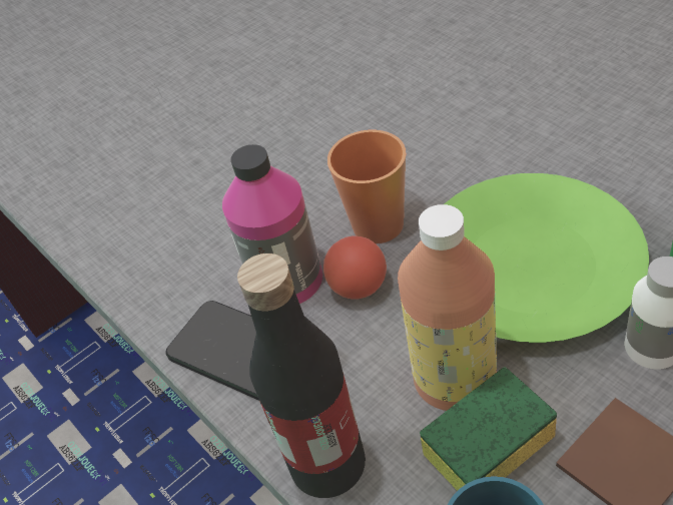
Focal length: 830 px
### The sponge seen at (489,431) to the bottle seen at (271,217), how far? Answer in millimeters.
243

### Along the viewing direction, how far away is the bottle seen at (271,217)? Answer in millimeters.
687

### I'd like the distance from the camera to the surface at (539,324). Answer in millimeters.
697

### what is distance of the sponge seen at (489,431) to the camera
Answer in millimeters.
612

